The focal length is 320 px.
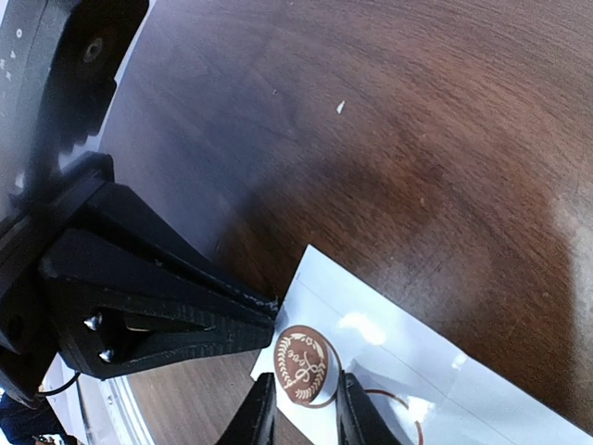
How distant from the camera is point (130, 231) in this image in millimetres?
95

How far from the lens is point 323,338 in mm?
103

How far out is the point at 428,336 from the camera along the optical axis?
79mm

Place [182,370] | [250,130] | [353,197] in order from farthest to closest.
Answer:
[182,370] > [250,130] > [353,197]

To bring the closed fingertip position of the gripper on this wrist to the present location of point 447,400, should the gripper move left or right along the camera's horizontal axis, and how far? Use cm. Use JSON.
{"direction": "right", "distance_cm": 4.0}

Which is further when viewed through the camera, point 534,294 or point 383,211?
point 383,211

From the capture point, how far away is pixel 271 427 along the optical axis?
8.1 cm

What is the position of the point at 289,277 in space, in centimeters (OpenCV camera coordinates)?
(-0.4, 2.1, 11.6)

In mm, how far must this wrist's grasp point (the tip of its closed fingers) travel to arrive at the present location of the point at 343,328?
24

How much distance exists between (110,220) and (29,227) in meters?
0.029

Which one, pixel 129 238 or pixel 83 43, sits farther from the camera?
pixel 129 238

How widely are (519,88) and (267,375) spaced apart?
0.111m

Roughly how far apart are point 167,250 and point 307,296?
0.168ft

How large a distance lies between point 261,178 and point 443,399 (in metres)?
0.106

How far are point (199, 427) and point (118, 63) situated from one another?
0.624 feet

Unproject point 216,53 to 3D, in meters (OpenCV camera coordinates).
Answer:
(-0.052, -0.102, 0.169)

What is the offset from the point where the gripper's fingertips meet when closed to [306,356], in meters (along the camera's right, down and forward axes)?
(0.000, -0.005, 0.015)

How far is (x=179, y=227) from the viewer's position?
0.176m

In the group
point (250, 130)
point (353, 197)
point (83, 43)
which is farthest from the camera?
point (250, 130)

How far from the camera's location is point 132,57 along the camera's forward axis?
323 millimetres

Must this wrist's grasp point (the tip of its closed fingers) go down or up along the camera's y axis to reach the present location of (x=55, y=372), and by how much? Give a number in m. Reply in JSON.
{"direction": "down", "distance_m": 0.302}

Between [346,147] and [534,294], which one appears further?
[346,147]

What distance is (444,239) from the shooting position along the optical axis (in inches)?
3.13

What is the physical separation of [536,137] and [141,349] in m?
0.148

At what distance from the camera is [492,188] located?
0.071 meters

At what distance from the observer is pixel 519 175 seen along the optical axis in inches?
2.62

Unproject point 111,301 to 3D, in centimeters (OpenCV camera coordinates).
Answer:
(-5.6, 2.4, 7.9)
